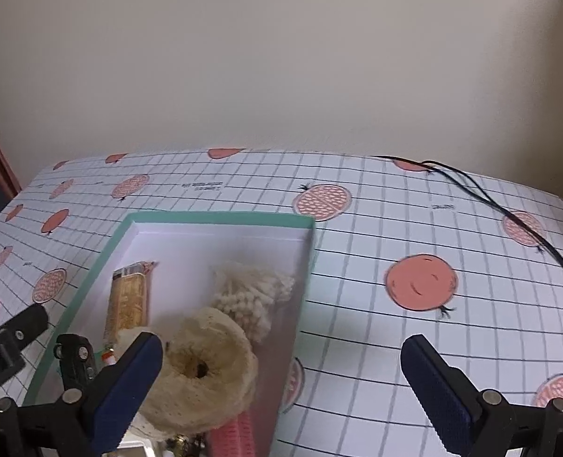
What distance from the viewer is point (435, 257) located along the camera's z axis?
251mm

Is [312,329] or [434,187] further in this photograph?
[434,187]

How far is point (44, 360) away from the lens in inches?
7.36

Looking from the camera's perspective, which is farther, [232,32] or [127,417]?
[232,32]

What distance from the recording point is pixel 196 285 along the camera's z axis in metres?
0.25

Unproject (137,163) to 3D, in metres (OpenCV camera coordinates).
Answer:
(-0.247, -0.114, 0.442)

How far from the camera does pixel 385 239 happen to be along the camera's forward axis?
0.28m

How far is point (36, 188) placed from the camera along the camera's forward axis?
464 mm

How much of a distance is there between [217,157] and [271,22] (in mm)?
226

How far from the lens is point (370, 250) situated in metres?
0.27

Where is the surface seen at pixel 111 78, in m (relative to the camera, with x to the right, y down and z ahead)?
(-0.354, -0.322, 0.467)

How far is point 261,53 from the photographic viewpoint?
37.9cm

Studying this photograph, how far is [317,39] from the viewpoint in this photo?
34.4 cm

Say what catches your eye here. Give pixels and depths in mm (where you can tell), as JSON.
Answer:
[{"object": "black cable", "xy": [555, 248]}, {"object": "black toy car", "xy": [75, 358], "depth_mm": 163}, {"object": "snack bar", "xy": [128, 300], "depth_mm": 233}]

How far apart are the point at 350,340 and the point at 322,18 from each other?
397mm

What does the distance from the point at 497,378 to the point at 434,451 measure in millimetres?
80

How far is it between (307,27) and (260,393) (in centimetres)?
43.5

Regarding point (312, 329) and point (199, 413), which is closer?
point (199, 413)
